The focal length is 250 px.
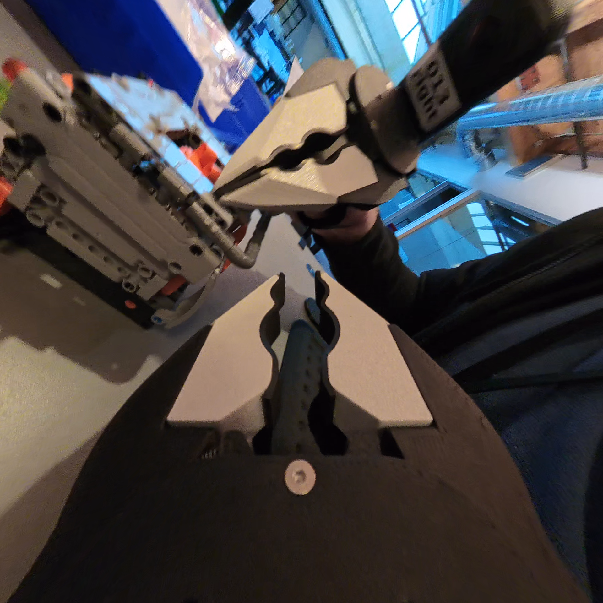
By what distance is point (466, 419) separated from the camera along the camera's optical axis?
0.063m

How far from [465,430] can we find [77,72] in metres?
0.397

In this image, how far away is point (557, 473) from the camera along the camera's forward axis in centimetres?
16.6

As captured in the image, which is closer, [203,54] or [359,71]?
[359,71]

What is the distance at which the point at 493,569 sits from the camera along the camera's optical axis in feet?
0.127

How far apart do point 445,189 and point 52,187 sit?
216.75 inches

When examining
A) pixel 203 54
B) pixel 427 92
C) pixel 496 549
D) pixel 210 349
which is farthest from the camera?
pixel 203 54

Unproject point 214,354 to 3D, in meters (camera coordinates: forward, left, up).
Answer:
(0.082, 0.028, -0.017)

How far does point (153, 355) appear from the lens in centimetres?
17.6

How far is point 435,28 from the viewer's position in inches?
145.07

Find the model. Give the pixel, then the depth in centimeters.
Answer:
(107, 195), 10.6 centimeters

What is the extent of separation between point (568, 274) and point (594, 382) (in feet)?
0.343

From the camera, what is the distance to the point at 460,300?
0.333 meters

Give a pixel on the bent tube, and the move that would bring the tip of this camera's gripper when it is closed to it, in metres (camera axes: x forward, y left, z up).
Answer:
[244, 258], offset (-0.025, 0.029, 0.006)

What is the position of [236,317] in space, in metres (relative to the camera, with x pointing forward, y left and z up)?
(0.098, 0.025, -0.006)

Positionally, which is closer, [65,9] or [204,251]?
[204,251]

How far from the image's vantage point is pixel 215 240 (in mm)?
120

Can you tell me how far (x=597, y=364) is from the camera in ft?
0.618

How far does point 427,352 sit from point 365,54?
270.27 inches
